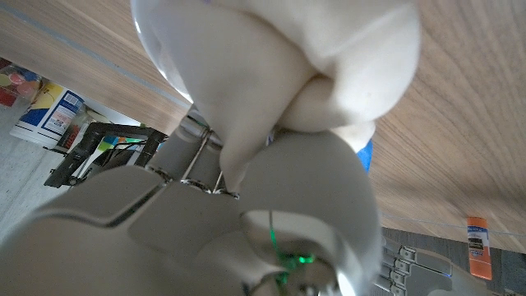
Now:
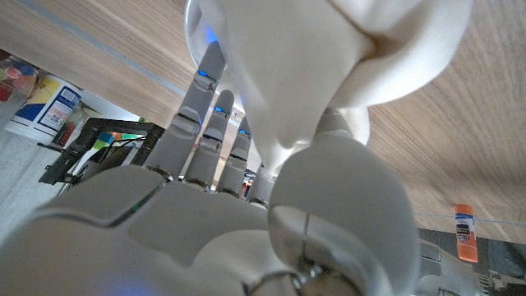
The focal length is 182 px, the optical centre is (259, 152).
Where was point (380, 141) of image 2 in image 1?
[385, 153]
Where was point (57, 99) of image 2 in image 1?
[60, 104]
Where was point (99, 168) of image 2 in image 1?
[102, 170]
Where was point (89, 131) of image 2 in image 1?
[91, 135]
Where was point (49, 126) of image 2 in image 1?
[53, 130]
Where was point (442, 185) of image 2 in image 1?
[453, 198]
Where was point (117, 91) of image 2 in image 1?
[114, 98]
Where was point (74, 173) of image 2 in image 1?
[79, 175]
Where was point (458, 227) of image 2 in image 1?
[470, 241]
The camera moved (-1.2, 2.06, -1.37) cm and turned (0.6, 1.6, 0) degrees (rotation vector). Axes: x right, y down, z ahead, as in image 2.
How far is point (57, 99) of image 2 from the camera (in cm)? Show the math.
Same point in image 1: (60, 104)
Lens distortion: small
With the camera's turn undone = (60, 104) rotated by (-0.6, -1.6, 0) degrees = (49, 105)
Shift in x = 49 - 57 = -8 px, too small to triangulate
Estimated depth ≈ 62.8 cm
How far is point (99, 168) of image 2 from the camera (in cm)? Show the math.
Same point in image 1: (102, 170)
Lens distortion: small
With the camera's turn undone = (102, 170) rotated by (-0.6, -1.6, 0) degrees = (93, 172)
Shift in x = 93 - 99 = -6 px, too small to triangulate
Estimated depth ≈ 68.6 cm
